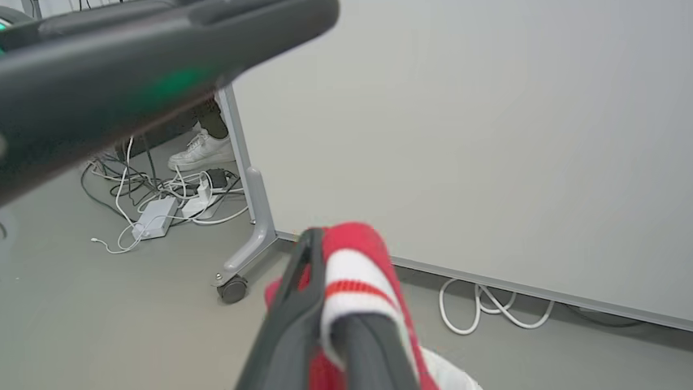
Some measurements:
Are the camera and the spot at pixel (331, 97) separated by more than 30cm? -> yep
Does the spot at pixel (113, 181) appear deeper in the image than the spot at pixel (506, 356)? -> yep
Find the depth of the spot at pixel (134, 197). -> 142cm
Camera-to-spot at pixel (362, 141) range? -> 73cm
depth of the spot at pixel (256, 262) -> 99cm
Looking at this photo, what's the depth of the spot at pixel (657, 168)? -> 53cm
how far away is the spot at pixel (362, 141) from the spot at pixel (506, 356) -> 45cm
